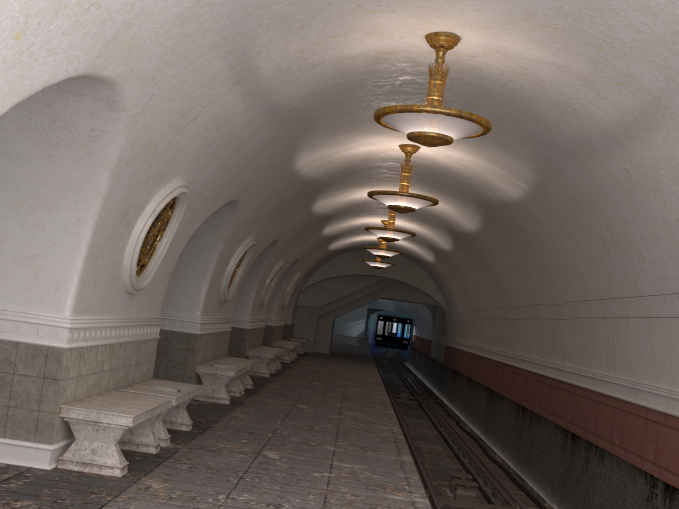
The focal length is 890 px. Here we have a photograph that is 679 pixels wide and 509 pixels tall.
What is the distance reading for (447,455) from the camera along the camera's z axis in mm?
19024

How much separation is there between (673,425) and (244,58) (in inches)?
221

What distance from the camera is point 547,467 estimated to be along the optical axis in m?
14.6

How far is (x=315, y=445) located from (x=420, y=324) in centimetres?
3557

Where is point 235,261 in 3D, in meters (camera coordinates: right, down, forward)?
(-1.68, 0.11, 14.24)

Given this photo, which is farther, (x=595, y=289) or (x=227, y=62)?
(x=595, y=289)

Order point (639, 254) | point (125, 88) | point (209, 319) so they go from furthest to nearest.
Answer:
point (209, 319), point (639, 254), point (125, 88)

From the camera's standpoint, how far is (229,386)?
14332 millimetres

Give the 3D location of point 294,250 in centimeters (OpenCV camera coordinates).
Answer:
(-109, -10, 2141)

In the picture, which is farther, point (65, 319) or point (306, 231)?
point (306, 231)

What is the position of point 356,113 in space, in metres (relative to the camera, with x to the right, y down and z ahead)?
(0.20, -1.65, 10.42)

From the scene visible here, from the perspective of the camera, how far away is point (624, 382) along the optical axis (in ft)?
35.2

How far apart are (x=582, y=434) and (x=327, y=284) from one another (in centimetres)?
2058

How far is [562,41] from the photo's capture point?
277 inches

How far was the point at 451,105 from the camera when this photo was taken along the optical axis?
32.6 ft

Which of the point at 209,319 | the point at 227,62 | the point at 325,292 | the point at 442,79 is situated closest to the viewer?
the point at 227,62

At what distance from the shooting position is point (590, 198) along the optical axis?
10169mm

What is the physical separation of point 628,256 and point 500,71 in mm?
2988

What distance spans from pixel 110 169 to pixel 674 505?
641 cm

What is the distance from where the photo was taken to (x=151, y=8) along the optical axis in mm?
5324

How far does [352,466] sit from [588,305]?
15.8 feet

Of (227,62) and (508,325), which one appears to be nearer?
(227,62)

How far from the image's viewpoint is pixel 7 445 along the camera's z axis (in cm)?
702
